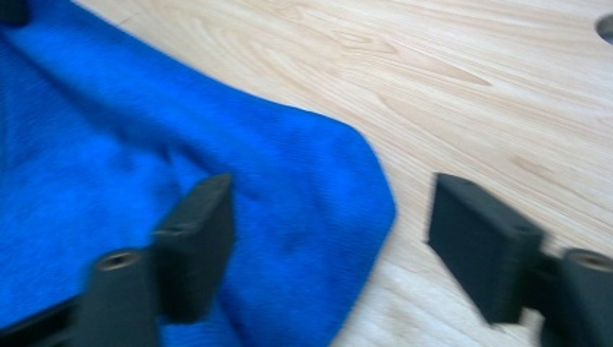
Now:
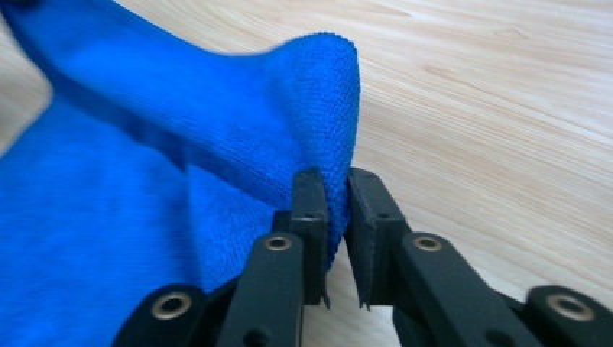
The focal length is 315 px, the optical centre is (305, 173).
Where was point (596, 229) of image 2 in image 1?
out of view
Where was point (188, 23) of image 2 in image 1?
[232, 67]
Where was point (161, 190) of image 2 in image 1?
hidden
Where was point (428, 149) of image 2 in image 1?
hidden
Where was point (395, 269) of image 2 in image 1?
on the gripper
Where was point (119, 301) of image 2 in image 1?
out of view
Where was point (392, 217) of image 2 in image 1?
on the gripper
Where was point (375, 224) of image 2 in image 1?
on the gripper
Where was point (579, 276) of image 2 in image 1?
out of view
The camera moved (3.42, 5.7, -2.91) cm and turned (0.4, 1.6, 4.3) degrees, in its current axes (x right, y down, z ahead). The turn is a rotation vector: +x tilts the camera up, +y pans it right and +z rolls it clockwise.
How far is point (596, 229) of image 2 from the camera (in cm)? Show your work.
Match in image 1: out of view, so can't triangulate
Depth by eye ≈ 14.3 cm
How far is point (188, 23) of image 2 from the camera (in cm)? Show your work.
Match in image 1: (232, 67)
Lens distortion: small
With the camera's turn undone = (232, 67) rotated by (-0.4, -1.6, -4.3) degrees = (215, 75)
Shift in y = 75 - 23 = 52 px
Pixels from centre = 75 - 173 = -98 px
Depth = (focal length * move down - pixels from centre * move ahead) / shift = (315 * 5.7 - (-98) * (-2.91)) / 52 = (1795.5 - 285.18) / 52 = 1510.32 / 52 = 29.0 cm
